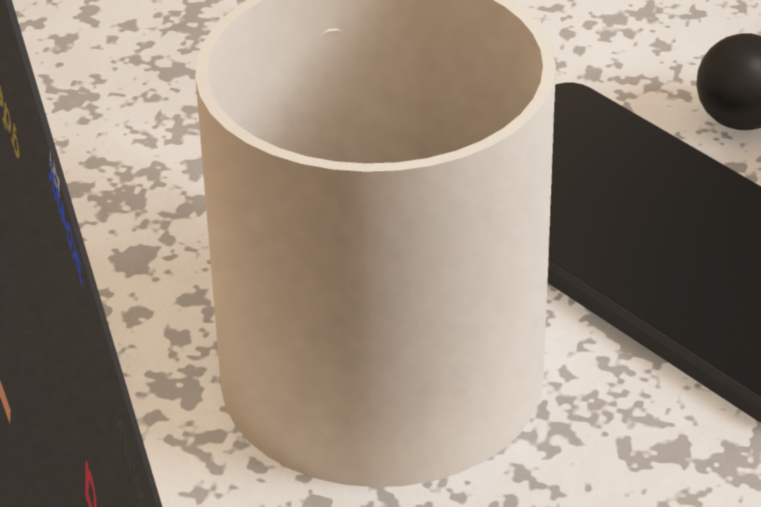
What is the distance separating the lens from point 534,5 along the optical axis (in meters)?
0.752

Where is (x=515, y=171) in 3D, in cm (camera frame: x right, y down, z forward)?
(3.2, -1.9, 53.4)

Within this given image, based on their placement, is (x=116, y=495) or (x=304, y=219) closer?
(x=116, y=495)

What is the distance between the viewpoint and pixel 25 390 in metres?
0.369

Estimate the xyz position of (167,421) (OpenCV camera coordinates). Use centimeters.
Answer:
(-5.6, 4.4, 59.9)

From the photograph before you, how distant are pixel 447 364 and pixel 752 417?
0.090 meters

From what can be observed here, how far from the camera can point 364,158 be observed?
617 millimetres

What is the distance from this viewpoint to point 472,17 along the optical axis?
57.8cm

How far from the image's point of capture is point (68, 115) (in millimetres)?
708

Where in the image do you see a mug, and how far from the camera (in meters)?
(378,261), 0.532 meters

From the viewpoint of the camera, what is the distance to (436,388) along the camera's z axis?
560 mm

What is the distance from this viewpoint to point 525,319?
56.9 centimetres

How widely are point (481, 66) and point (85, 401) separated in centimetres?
19.4

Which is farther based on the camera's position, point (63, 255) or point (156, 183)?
point (156, 183)

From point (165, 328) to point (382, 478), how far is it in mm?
87

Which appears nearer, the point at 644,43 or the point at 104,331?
the point at 104,331

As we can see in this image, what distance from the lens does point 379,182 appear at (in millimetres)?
517

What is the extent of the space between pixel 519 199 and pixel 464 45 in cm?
6.2
